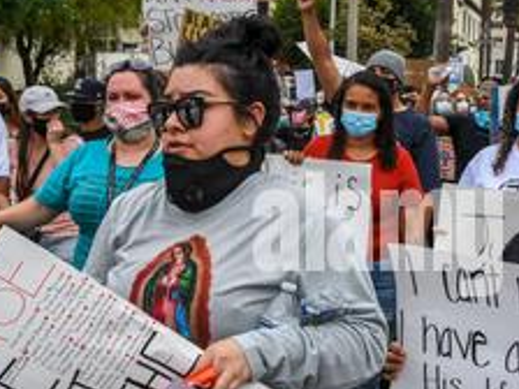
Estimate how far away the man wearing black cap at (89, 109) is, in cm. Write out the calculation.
Opposite edges: (85, 77), (91, 140)
Real size ≈ 29.8 cm
Size in pixels = √((91 − 85)² + (140 − 77)²) = 63 px
Focal length ≈ 1030 px
Depth = focal length × real size ÷ size in pixels = 1030 × 29.8 ÷ 63 = 487.2 cm
